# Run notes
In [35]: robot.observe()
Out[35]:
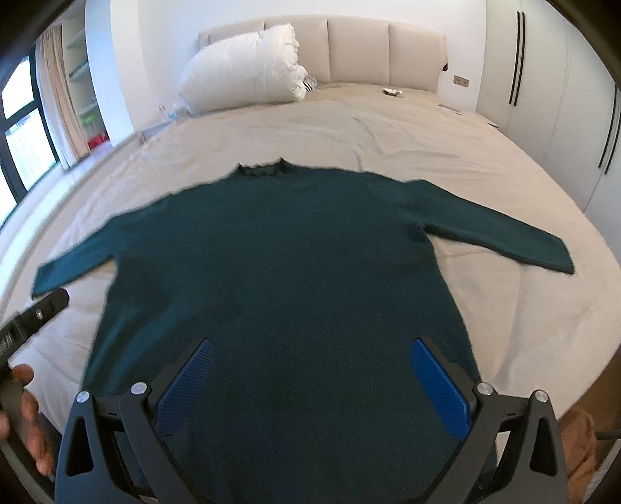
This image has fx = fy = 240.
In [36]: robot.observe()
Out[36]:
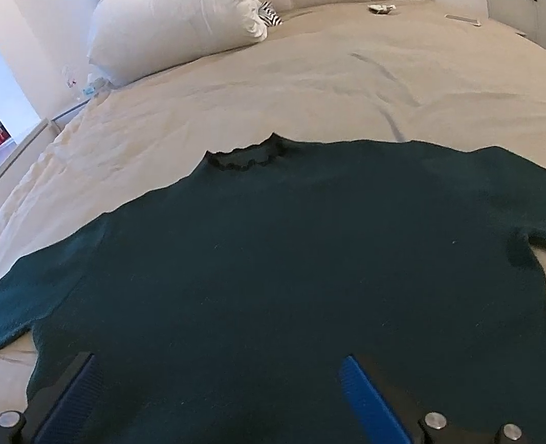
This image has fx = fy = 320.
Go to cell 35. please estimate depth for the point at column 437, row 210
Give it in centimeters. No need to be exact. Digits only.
33
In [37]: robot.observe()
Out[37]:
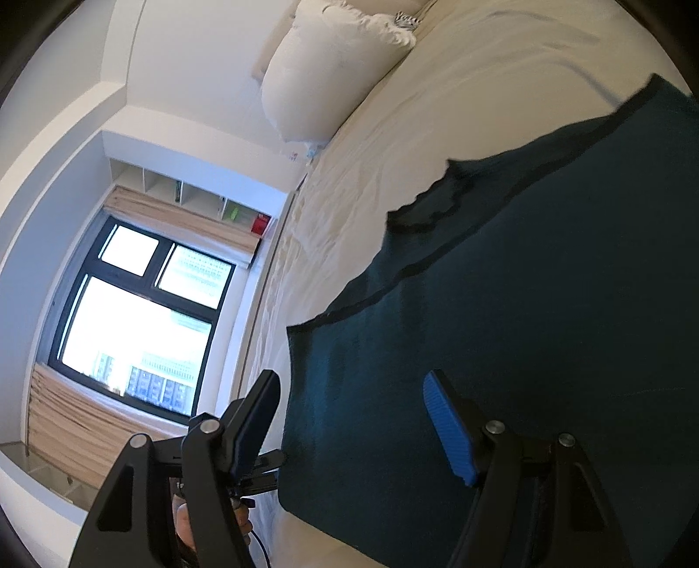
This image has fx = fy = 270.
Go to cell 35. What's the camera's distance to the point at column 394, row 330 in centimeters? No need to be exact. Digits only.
21
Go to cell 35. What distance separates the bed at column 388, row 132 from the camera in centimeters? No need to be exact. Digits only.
60
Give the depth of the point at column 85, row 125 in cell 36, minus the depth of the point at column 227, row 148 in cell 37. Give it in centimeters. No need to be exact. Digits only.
-93
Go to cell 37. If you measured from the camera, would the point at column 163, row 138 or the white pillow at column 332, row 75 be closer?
white pillow at column 332, row 75
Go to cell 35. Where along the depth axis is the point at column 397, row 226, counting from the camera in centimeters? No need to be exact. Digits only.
30
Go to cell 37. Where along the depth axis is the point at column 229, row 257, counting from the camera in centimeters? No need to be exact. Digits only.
232
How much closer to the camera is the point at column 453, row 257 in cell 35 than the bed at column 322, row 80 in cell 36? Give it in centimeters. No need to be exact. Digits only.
28
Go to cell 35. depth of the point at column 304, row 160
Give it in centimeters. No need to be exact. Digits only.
46
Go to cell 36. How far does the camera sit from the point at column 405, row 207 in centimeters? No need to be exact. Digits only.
26
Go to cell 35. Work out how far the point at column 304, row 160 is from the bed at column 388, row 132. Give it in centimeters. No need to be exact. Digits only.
33
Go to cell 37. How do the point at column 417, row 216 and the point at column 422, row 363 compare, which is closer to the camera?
point at column 422, row 363
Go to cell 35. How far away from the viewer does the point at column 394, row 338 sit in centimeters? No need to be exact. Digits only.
21
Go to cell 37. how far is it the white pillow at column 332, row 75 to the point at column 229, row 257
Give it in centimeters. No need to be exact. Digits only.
198
